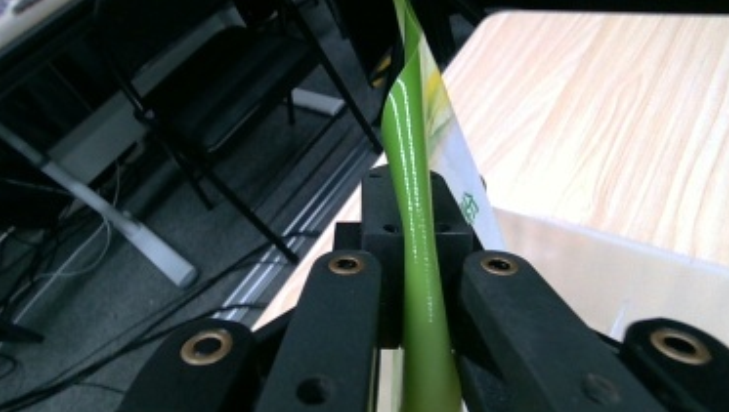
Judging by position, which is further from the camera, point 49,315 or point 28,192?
point 28,192

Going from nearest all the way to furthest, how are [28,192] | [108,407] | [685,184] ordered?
[685,184]
[108,407]
[28,192]

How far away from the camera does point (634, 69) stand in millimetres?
355

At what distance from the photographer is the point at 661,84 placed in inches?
13.25

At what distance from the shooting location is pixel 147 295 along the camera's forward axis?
4.239ft

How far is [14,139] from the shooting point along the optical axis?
43.85 inches

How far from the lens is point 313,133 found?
146.8cm

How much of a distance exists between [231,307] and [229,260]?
0.531 feet

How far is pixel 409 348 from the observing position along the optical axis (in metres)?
0.079

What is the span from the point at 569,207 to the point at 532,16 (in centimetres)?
25.0

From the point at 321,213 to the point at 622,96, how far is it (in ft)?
3.151

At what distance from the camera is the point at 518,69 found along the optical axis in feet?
1.325

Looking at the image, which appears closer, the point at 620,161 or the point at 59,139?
the point at 620,161

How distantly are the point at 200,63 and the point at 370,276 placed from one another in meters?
1.220

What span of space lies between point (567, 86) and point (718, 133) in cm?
11.7

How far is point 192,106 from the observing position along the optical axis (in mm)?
1008

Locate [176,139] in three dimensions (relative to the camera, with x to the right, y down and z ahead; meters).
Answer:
(-0.417, -0.148, 0.946)

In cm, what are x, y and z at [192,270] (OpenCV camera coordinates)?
(-50.6, 19.0, 125.4)

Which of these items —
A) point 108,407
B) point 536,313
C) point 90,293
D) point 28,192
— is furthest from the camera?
point 28,192

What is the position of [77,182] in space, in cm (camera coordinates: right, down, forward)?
(-85.0, -7.0, 125.7)

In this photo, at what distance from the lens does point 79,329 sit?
1.305 metres

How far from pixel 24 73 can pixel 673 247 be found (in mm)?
912

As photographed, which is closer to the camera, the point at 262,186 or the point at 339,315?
the point at 339,315
